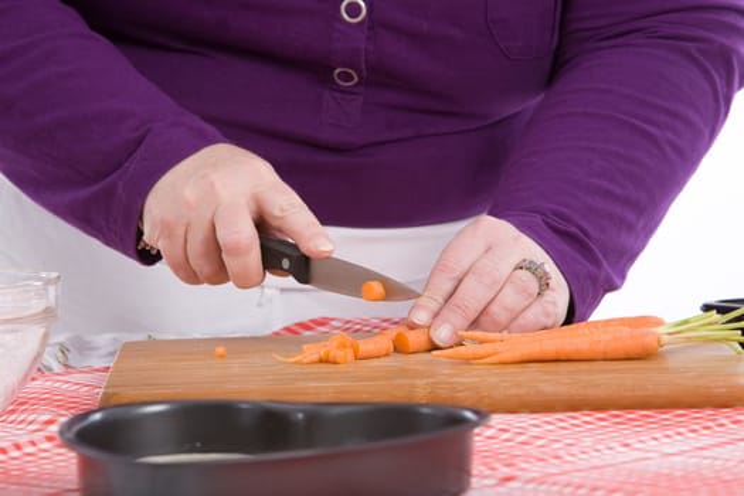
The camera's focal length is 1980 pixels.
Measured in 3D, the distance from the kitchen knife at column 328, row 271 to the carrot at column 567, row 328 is 19 centimetres.
